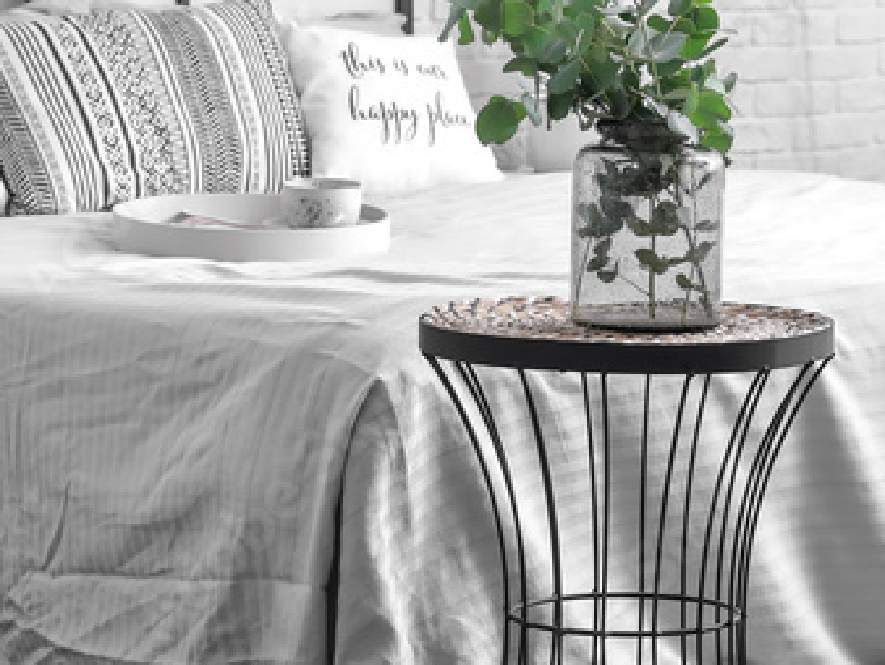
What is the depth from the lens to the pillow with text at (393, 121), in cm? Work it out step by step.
Edges: (289, 29), (500, 178)
True span across the line of sight ≈ 44.4 cm
Span in the image = √((500 − 289)² + (178 − 29)²) = 258 px
Focal length ≈ 2760 px
Depth = focal length × true span ÷ span in the image = 2760 × 44.4 ÷ 258 = 475.0 cm
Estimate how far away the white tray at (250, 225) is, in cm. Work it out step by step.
Edges: (107, 228), (390, 228)
True span across the line of sight ≈ 37.8 cm
Span in the image = 390 − 107 = 283 px
Depth = focal length × true span ÷ span in the image = 2760 × 37.8 ÷ 283 = 368.7 cm
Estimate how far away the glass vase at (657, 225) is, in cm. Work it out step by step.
Edges: (647, 122), (647, 329)
True span across the line of sight ≈ 18.9 cm
Span in the image = 329 − 122 = 207 px
Depth = focal length × true span ÷ span in the image = 2760 × 18.9 ÷ 207 = 252.0 cm
